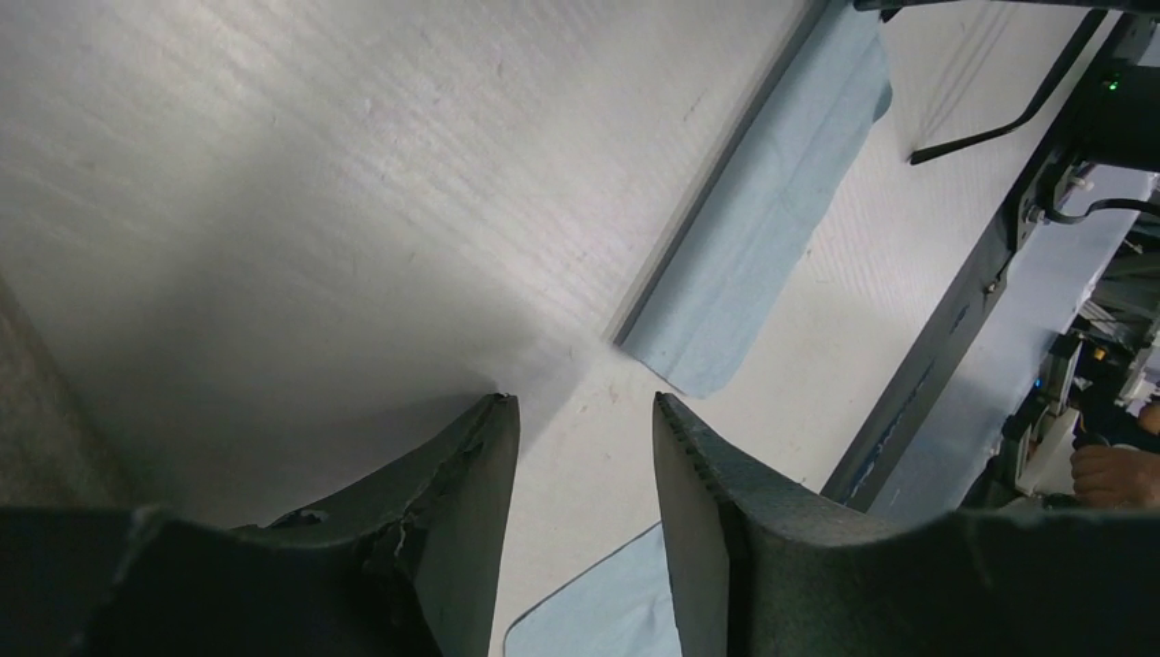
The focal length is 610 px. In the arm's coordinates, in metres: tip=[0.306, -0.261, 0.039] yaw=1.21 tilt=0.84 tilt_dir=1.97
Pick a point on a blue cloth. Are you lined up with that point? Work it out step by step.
Blue cloth: at (702, 315)
Spot straight below the gripper: (523, 385)
Gap right in the picture ≈ 0.069 m
Gap up in the picture ≈ 0.007 m
Picture right, in the arm's axes = (cos(yaw), sin(yaw)) = (cos(1.21), sin(1.21)) = (0.353, 0.936)
Picture up, in the arm's axes = (-sin(yaw), cos(yaw)) = (-0.936, 0.353)
Move = gap right × picture right + gap up × picture up = 0.069 × (0.353, 0.936) + 0.007 × (-0.936, 0.353) = (0.018, 0.067) m
New position = tip + move = (0.306, -0.261) + (0.018, 0.067) = (0.324, -0.194) m
Length of the move = √(0.018² + 0.067²) = 0.069 m
Lined up (within 0.02 m)? 0.069 ≥ 0.02, so no
